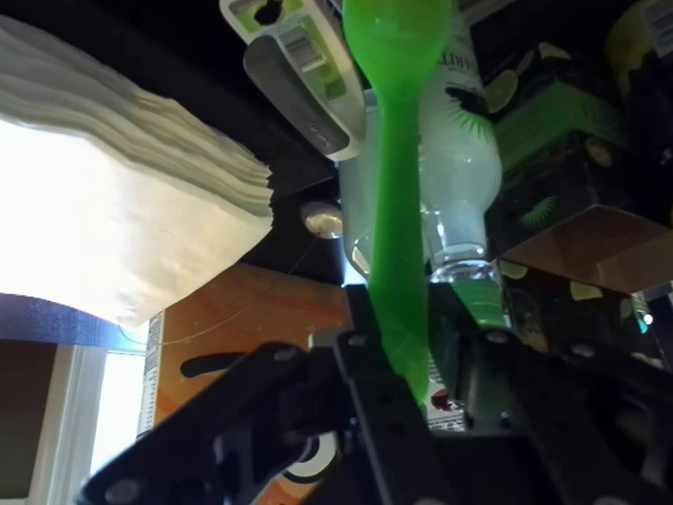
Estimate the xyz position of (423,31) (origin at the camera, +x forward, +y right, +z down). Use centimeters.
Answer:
(16.8, 2.8, -7.1)

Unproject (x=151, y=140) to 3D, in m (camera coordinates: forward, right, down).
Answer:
(0.235, -0.086, -0.052)

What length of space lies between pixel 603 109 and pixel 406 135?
0.446 ft

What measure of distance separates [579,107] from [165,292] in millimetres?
241

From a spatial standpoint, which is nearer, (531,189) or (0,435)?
(531,189)

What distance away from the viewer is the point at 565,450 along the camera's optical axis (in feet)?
0.27

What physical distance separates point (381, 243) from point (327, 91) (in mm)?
97

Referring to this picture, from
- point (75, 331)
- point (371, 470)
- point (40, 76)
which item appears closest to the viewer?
point (371, 470)

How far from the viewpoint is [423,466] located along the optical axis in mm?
78

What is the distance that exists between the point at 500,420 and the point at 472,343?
0.083ft

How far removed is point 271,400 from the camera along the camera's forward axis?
0.11 metres

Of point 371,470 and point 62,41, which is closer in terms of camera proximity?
point 371,470

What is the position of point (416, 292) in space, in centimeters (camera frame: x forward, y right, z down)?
(16.3, 2.5, 1.3)

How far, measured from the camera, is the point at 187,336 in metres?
0.40

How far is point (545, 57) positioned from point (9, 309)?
0.59 m

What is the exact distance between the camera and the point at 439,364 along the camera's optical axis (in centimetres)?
15.5

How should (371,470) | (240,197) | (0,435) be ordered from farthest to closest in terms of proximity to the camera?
(0,435)
(240,197)
(371,470)

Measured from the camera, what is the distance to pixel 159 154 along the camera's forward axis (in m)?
0.24

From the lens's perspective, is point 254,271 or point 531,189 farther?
point 254,271

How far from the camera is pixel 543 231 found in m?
0.23

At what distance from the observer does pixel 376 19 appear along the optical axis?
0.17 metres

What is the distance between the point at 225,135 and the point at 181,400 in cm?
20.5

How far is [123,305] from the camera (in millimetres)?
319
